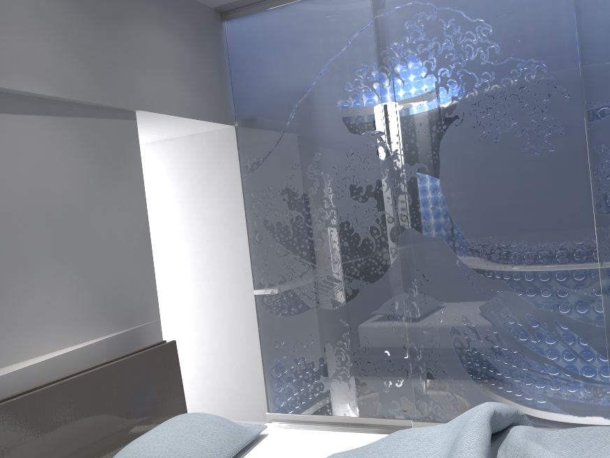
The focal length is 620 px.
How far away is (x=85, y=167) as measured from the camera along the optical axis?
2.91 meters

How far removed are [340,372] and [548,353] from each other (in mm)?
1253

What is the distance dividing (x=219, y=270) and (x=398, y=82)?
1744mm

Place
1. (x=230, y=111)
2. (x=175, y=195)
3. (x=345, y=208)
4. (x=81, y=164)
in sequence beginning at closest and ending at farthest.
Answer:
(x=81, y=164), (x=345, y=208), (x=230, y=111), (x=175, y=195)

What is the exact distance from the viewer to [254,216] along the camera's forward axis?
4.07 meters

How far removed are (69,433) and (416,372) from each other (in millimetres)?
1994

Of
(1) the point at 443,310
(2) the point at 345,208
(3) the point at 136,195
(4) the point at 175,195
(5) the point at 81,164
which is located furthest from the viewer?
(4) the point at 175,195

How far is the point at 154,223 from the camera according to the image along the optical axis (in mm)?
4471

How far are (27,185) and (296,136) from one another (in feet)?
5.73

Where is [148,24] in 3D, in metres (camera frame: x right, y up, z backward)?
(-0.85, 1.11, -3.38)

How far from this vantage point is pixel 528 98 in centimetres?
325

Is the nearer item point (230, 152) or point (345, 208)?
point (345, 208)

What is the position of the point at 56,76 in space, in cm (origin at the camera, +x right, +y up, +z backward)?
(-110, 67, -274)

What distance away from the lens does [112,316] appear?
297cm

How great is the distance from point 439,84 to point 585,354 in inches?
65.1

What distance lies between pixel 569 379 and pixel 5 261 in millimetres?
2798

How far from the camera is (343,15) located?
370cm

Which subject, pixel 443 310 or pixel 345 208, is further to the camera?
pixel 345 208

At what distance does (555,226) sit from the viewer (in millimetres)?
3238

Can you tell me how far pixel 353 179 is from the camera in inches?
148

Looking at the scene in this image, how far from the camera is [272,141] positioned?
157 inches

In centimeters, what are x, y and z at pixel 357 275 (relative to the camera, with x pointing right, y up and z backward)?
(32, -29, -378)
